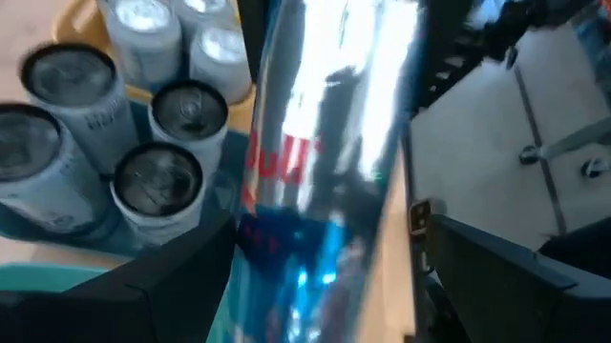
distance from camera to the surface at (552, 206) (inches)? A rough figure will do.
Estimated at 71 in.
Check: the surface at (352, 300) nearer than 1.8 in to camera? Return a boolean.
false
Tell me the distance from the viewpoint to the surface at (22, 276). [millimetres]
Somewhere near 228 mm.
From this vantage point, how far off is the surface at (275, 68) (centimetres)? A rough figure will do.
Around 8 cm.
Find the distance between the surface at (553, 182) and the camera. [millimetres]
Looks like 1838 mm.
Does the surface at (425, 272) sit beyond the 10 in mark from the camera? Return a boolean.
true
